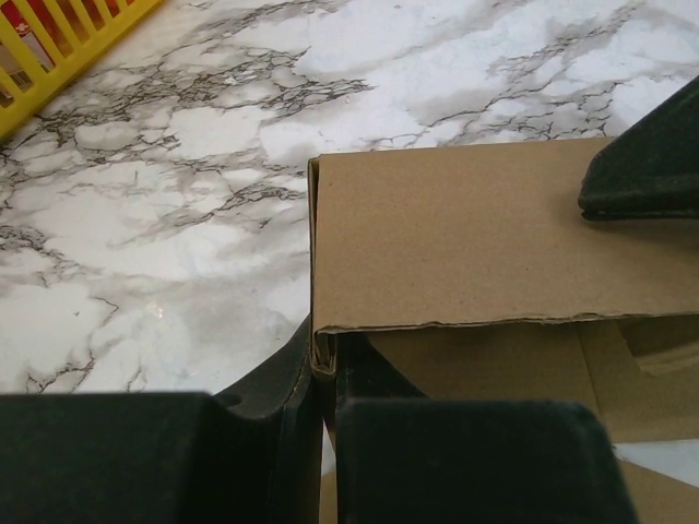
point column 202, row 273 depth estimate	21.5 centimetres
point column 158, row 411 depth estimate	3.3 centimetres
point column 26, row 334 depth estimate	20.5 centimetres
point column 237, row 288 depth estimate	21.1 centimetres
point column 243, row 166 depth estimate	24.4 centimetres
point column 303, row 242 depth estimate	22.0 centimetres
